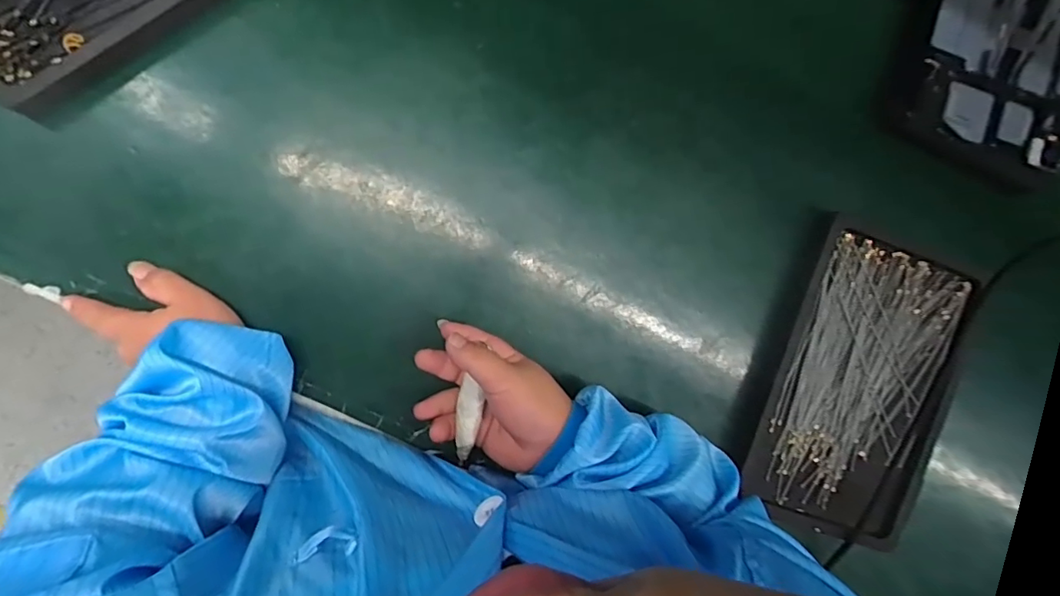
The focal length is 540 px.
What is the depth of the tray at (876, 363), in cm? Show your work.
Opposite edges: (913, 247), (812, 529)
Actual size ≈ 24.9 cm
Size in pixels = sqrt((913 - 812)^2 + (529 - 247)^2) = 300 px
Distance = focal length * actual size / size in pixels = 540 * 24.9 / 300 = 44.8 cm
